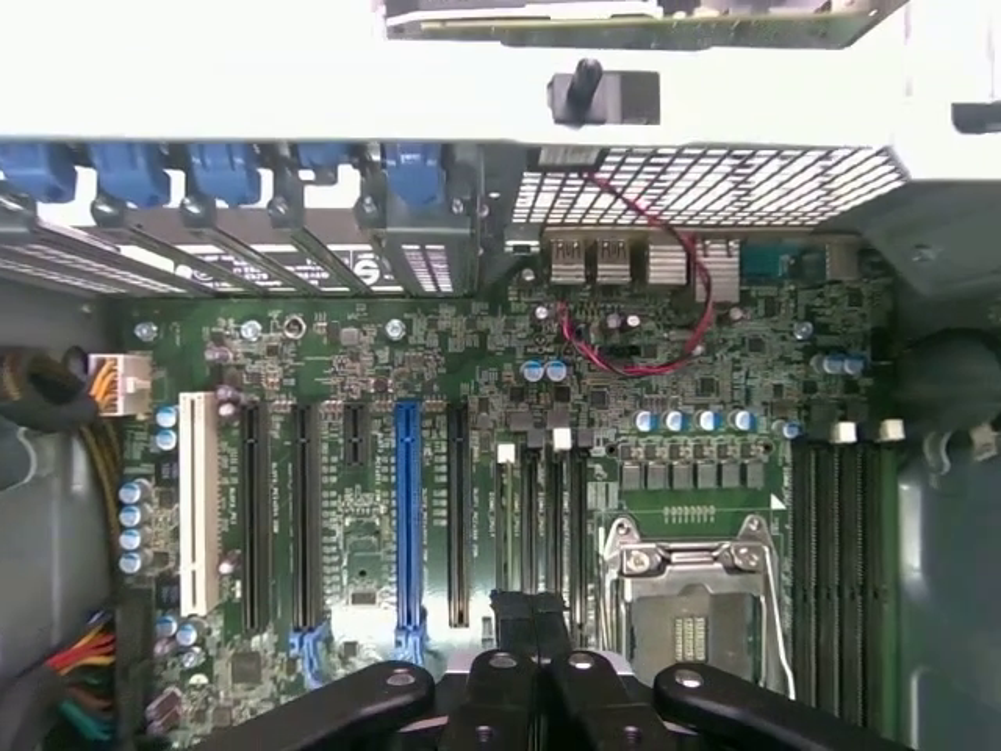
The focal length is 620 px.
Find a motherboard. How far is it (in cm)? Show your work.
Location: (352, 468)
Edges: (122, 508), (879, 482)
Size in the image = √((879 - 122)² + (508 - 482)²) = 757 px
Physical size ≈ 31.1 cm
Distance = focal length · physical size / size in the image = 620 · 31.1 / 757 = 25.5 cm
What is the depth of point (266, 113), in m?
0.103
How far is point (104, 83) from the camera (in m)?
0.102
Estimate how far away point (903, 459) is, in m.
0.262
